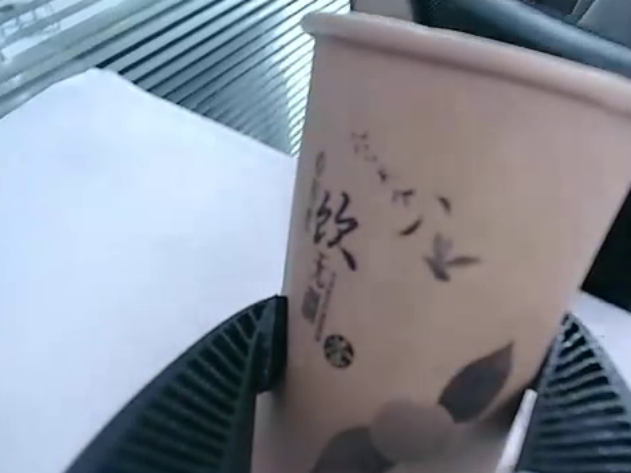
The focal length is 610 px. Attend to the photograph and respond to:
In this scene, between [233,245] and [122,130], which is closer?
[233,245]

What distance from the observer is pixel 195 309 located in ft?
1.707

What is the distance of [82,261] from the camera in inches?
22.33

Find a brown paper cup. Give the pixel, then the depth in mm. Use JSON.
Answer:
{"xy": [455, 266], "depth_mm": 99}

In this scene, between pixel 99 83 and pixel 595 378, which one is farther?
pixel 99 83

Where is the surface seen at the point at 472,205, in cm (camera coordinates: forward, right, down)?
(9.5, 2.5, -0.5)

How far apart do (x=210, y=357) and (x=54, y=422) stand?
400mm

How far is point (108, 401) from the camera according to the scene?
46.2cm

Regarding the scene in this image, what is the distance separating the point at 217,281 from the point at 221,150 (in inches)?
7.67

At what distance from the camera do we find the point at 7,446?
1.445 feet

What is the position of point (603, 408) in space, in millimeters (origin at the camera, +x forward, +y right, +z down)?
(94, 45, 27)

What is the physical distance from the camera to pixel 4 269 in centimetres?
56.3

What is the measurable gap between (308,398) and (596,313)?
444 millimetres

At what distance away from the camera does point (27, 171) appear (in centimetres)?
66.3

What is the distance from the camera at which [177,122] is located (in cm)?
72.2

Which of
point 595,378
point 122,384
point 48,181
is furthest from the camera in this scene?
point 48,181

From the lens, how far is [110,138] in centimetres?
70.3

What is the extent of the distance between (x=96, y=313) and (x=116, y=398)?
9.0 cm
